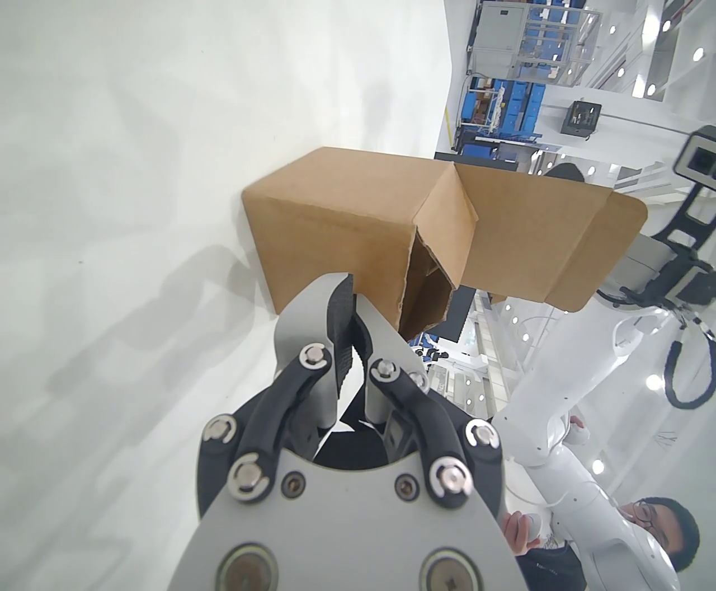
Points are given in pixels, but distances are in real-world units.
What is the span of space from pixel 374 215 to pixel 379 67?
0.651 ft

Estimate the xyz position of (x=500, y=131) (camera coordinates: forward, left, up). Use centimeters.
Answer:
(607.4, -356.9, 396.3)

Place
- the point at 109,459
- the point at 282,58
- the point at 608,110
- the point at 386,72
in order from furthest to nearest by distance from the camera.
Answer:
1. the point at 608,110
2. the point at 386,72
3. the point at 282,58
4. the point at 109,459

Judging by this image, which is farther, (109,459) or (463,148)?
(463,148)

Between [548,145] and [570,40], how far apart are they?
216.6 cm

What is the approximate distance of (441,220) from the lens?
125 mm

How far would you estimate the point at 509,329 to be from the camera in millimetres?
6219

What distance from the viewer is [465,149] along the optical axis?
20.641ft

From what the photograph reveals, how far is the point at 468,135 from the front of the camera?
20.446 feet

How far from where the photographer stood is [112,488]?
0.317 feet

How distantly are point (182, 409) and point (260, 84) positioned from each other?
152 millimetres

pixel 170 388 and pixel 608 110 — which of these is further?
pixel 608 110

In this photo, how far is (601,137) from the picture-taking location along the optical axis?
5502mm

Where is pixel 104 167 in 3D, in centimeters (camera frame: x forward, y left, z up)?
(7.2, 7.0, 3.8)

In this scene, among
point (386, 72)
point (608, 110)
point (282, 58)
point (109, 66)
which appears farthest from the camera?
point (608, 110)

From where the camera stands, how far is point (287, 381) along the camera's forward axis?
0.075m

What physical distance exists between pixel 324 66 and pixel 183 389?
19.0cm

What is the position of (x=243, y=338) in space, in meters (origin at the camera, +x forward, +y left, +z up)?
(0.151, 0.060, -0.022)

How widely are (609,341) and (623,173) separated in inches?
345.37

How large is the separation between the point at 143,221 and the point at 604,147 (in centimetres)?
873.0

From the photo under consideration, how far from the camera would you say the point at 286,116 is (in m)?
0.135

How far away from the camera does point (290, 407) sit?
0.231ft

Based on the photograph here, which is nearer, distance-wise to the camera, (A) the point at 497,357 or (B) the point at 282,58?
(B) the point at 282,58
